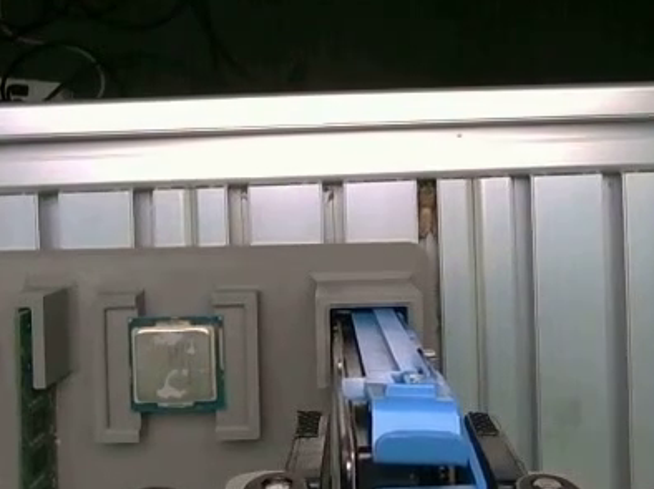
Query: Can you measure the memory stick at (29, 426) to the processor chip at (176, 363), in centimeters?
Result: 6 cm
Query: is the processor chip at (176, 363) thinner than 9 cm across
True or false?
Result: true
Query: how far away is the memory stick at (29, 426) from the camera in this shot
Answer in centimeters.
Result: Around 24 cm.
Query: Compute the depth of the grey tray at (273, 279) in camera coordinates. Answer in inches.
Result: That's 11 in.
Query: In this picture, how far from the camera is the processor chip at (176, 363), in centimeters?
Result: It's roughly 26 cm from the lens.
